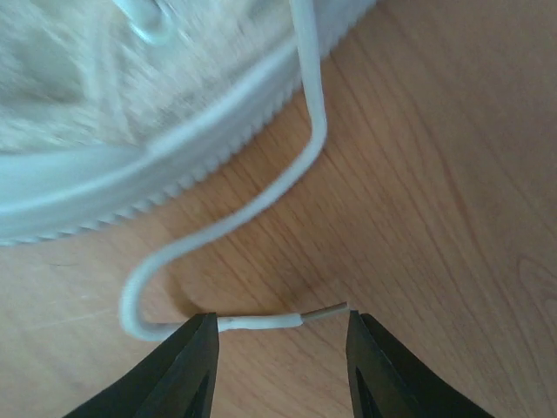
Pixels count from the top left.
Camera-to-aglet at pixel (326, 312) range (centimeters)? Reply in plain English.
Looks like 14.4 centimetres.
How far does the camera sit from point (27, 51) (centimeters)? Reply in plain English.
7.7 centimetres.
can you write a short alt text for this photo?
two black gripper fingers reach around the tip of a pale cord lying on a wooden surface next to a rounded, pale container.
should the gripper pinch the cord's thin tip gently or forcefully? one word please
gently
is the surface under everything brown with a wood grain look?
yes, it is
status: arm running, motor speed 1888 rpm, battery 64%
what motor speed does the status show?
the status shows a motor speed of 1888 rpm.
